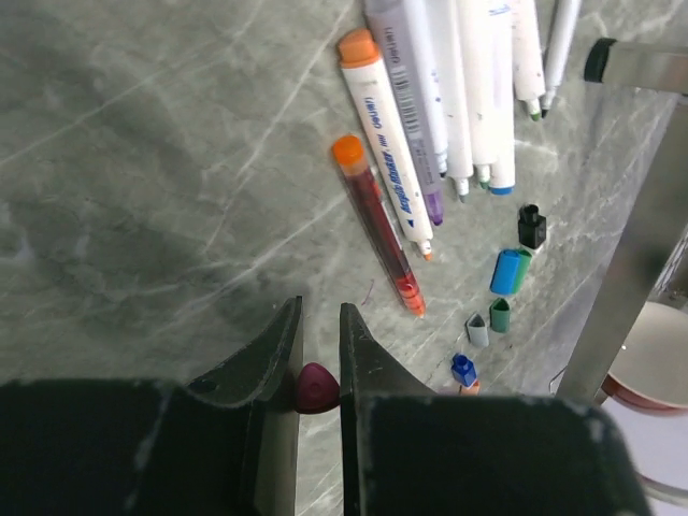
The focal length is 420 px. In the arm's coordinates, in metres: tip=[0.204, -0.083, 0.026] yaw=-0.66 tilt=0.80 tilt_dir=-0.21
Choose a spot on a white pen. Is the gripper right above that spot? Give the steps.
White pen: pixel (562, 16)
Where the gripper would land: (293, 286)
Offset right in the image: about 0.150 m
Offset up in the image: about 0.087 m
Image right, in the arm's axes = (cos(yaw), sin(yaw)) = (cos(-0.66), sin(-0.66)) = (0.790, -0.613)
Image up, in the arm's axes = (-sin(yaw), cos(yaw)) = (0.613, 0.790)
Move = offset right * image right + offset up * image up = 0.150 * (0.790, -0.613) + 0.087 * (0.613, 0.790) = (0.172, -0.023) m
Target = tip + move = (0.204, -0.083) + (0.172, -0.023) = (0.376, -0.106) m
Length of the move = sqrt(0.172^2 + (-0.023)^2) = 0.174 m
Lined up (within 0.02 m)? 0.174 >= 0.02, so no
